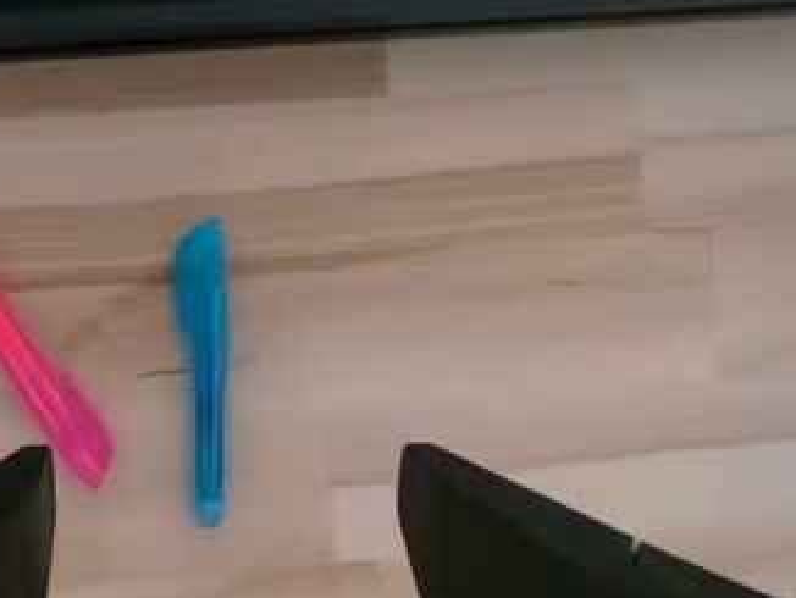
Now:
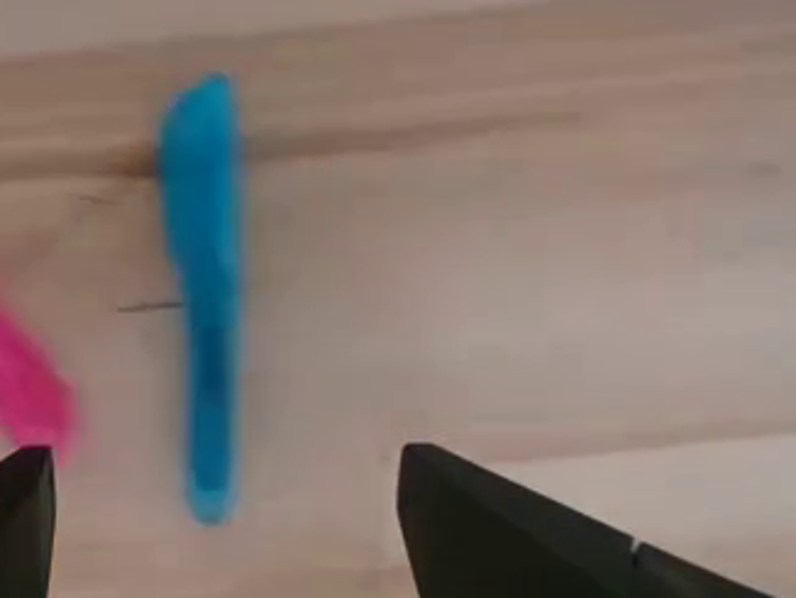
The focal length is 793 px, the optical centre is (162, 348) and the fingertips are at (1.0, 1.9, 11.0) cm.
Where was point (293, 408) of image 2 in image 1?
[265, 444]
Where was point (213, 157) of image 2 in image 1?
[210, 270]
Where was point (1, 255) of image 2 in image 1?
[64, 336]
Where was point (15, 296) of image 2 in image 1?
[73, 365]
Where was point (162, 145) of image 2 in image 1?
[175, 262]
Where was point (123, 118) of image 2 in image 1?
[149, 245]
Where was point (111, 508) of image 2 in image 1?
[135, 520]
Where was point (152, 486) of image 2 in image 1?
[166, 503]
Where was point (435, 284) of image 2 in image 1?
[359, 358]
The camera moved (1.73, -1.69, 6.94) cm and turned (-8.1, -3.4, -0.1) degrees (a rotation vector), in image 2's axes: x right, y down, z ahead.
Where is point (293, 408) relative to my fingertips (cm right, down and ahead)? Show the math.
In image 1: (265, 444)
Lens distortion: small
Without the rotation = (265, 444) rotated by (8.1, 3.4, 0.1) degrees = (312, 332)
Shift in y = 332 - 408 = -76 px
Pixels from centre = 332 - 348 = -16 px
Depth = (focal length * move down - pixels from centre * move ahead) / shift = (793 * (-1.69) - (-16) * 6.94) / (-76) = (-1340.17 - (-111.04)) / (-76) = -1229.13 / (-76) = 16.2 cm
Right of the camera = (x - centre x) * depth / focal length = (293 - 162) * 16.2 / 793 = 2.7 cm
Down from the camera = (y - centre y) * depth / focal length = (408 - 348) * 16.2 / 793 = 1.2 cm
From the fingertips = (right, down, depth) - fingertips = (2.7, 1.2, 16.2) - (1.0, 1.9, 11.0) = (1.7, -0.7, 5.2) cm
Between the fingers? no
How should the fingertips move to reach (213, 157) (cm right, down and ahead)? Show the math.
In image 1: (210, 270)
Lens distortion: small
Without the rotation = (210, 270) rotated by (8.1, 3.4, 0.1) degrees = (260, 154)
Shift in x = 260 - 213 = 47 px
Pixels from centre = 260 - 162 = 98 px
Depth = (focal length * move right - pixels from centre * move ahead) / shift = (793 * 1.73 - 98 * 6.94) / 47 = (1371.89 - 680.12) / 47 = 691.77 / 47 = 14.7 cm
Right of the camera = (x - centre x) * depth / focal length = (213 - 162) * 14.7 / 793 = 0.9 cm
Down from the camera = (y - centre y) * depth / focal length = (157 - 348) * 14.7 / 793 = -3.5 cm
From the fingertips = (right, down, depth) - fingertips = (0.9, -3.5, 14.7) - (1.0, 1.9, 11.0) = (-0.1, -5.4, 3.7) cm
Between the fingers? no
